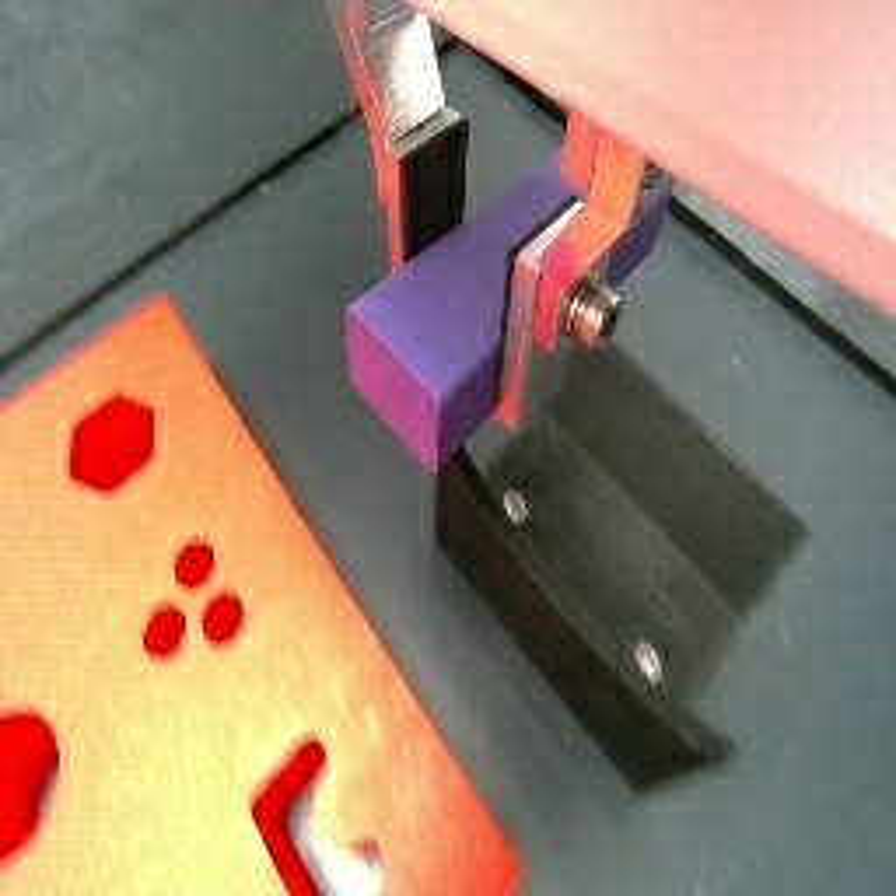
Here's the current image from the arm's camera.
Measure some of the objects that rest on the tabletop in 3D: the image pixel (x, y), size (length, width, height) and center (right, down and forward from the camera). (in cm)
black plastic holder: [621, 547]; [12.8, 10.7, 6.7]; [6.8, 2.0, 23.4] cm

